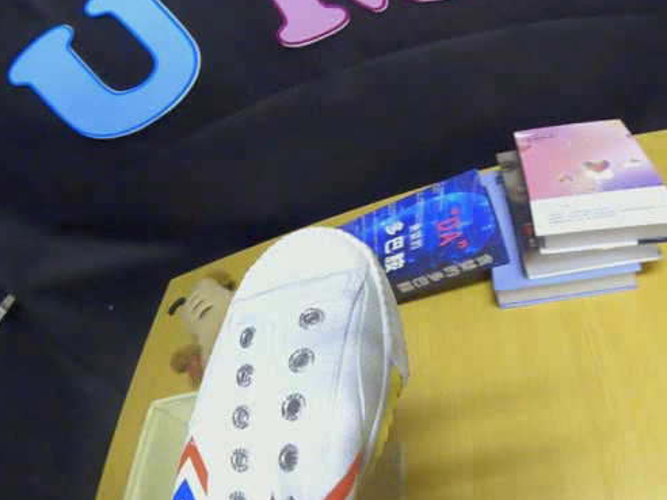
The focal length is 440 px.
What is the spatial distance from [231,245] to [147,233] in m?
0.192

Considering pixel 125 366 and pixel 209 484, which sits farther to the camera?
pixel 125 366

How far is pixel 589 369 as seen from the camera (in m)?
0.372

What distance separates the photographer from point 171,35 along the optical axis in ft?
2.049

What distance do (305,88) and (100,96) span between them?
1.214ft

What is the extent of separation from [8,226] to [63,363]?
43.8 cm

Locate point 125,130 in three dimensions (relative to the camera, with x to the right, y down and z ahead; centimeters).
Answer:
(-38.0, -27.5, 74.9)

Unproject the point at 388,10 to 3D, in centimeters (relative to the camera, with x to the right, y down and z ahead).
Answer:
(8.2, -43.8, 59.6)

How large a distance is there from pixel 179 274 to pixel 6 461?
0.683m

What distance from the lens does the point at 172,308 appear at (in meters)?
0.874

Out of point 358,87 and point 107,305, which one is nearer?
point 358,87

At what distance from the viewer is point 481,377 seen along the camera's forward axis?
0.428m

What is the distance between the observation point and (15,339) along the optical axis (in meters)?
0.907

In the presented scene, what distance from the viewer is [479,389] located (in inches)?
16.44

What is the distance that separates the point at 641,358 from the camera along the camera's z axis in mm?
350

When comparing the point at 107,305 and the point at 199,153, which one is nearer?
the point at 199,153

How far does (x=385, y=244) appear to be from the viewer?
591mm
